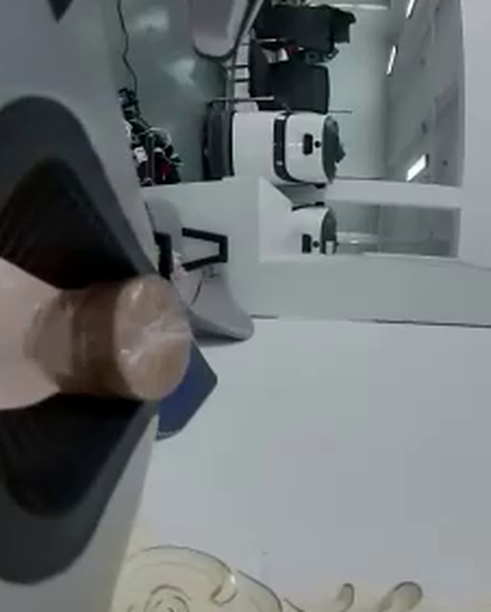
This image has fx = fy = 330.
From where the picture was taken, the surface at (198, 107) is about 2.42 meters away.
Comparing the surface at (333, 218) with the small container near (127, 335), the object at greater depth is the surface at (333, 218).
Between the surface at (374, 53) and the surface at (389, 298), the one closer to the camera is the surface at (389, 298).
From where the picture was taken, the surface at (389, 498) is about 0.35 meters away.
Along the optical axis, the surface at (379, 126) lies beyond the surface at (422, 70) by 1.34 meters.
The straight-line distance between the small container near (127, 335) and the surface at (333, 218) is 2.77 meters.
